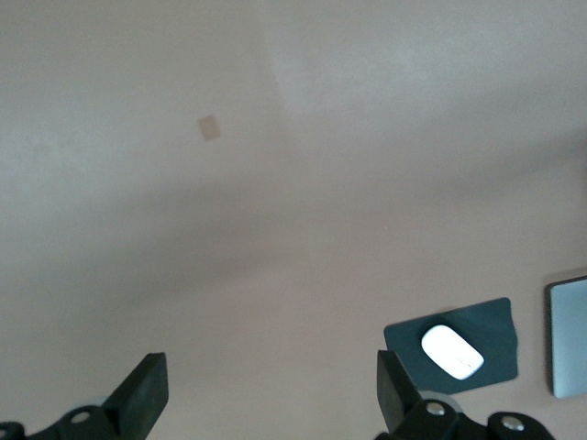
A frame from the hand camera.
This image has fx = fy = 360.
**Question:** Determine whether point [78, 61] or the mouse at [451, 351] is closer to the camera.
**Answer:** Point [78, 61] sits closer.

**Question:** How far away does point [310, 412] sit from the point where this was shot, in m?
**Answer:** 0.604 metres.

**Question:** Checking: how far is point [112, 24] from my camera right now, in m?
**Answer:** Close to 0.436 metres.

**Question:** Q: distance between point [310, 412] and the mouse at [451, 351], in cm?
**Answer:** Roughly 25.6 centimetres in a straight line.

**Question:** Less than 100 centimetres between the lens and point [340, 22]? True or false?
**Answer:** true

